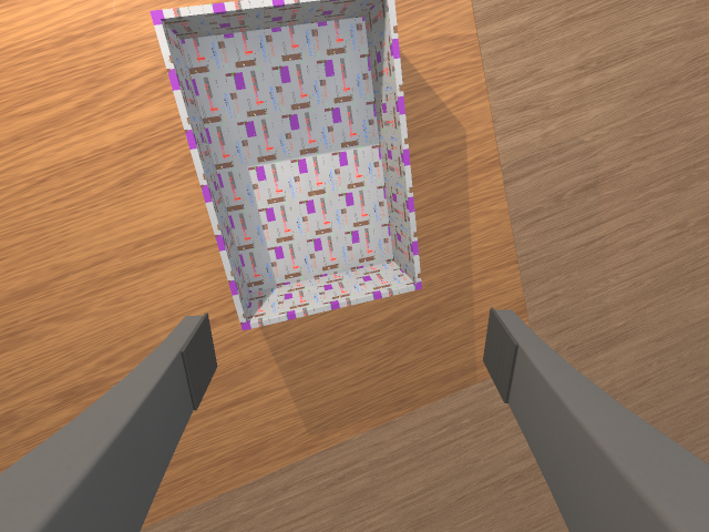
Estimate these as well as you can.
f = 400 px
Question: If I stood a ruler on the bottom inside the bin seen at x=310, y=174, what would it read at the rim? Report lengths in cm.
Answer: 8.8 centimeters

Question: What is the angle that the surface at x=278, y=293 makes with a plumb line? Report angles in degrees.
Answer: 0°

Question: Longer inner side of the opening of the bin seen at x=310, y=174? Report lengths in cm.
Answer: 29.3 centimeters

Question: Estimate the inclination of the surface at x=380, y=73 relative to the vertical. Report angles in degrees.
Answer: 0°

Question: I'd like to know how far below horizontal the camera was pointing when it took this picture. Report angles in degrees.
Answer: 67°

